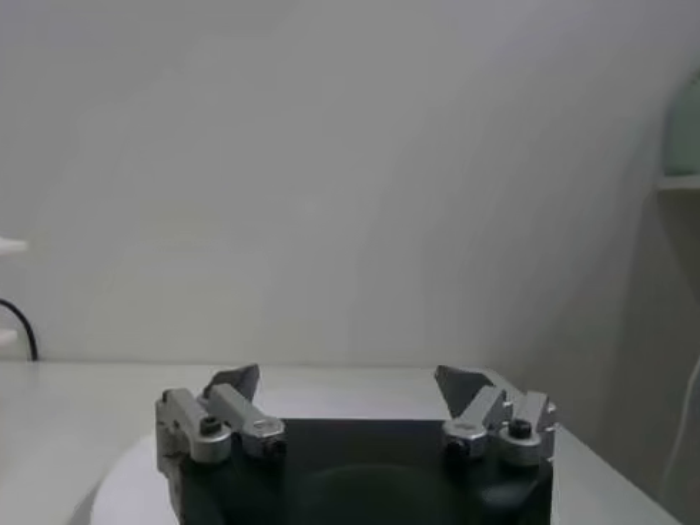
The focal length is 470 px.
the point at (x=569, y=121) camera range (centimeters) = 65
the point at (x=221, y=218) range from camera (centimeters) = 61
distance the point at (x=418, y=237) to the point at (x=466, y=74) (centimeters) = 22
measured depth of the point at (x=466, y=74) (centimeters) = 63
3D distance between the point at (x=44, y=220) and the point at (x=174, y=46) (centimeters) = 28
